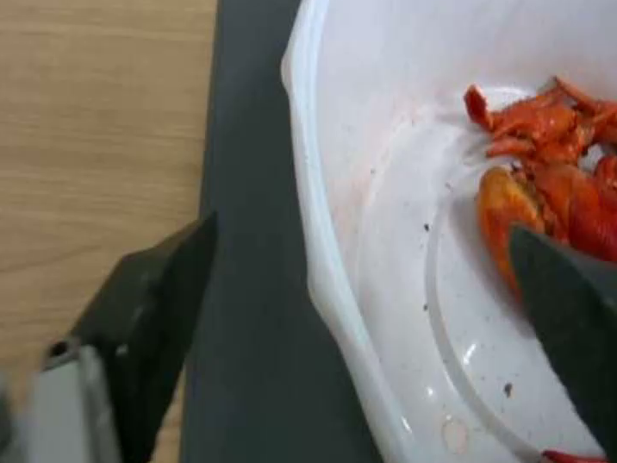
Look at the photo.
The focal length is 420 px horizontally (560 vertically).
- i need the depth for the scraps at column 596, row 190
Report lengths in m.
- 0.166 metres.
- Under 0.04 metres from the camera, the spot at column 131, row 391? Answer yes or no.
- No.
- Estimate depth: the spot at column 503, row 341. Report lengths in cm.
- 17.1 centimetres.
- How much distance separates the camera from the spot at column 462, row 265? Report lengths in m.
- 0.182 metres.
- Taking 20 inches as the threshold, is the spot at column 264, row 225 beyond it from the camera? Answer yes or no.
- No.
